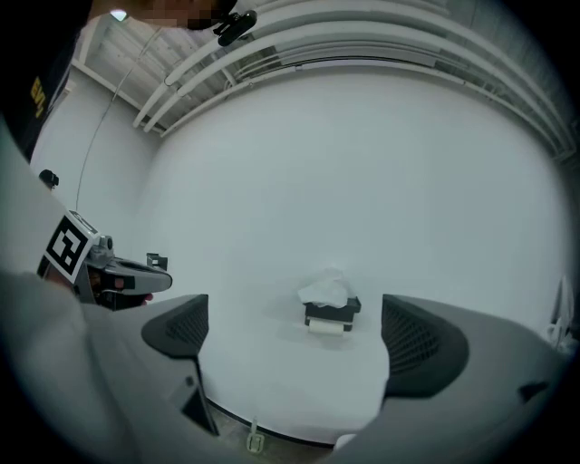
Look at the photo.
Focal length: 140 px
Q1. Tell which is farther away: pixel column 187, row 212 or pixel column 391, row 160.
A1. Pixel column 187, row 212 is further.

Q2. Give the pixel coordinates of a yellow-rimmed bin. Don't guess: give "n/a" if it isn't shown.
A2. n/a

Q3. Does this frame include the crumpled paper?
A3. yep

